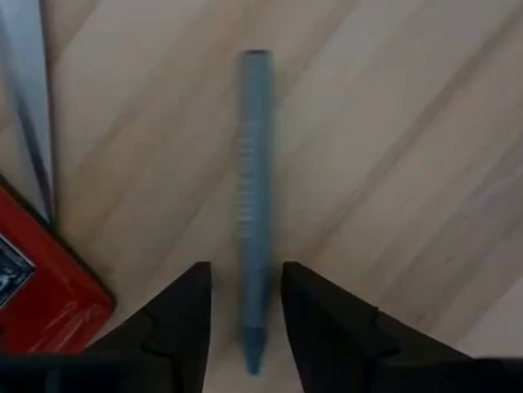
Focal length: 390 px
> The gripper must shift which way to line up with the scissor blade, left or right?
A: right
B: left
B
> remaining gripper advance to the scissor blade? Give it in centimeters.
1 centimetre
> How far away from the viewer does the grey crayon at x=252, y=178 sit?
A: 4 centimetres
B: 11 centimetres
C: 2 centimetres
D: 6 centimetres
B
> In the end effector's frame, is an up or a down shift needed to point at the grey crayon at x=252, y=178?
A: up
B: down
A
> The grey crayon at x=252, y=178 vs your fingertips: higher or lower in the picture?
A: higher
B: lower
A
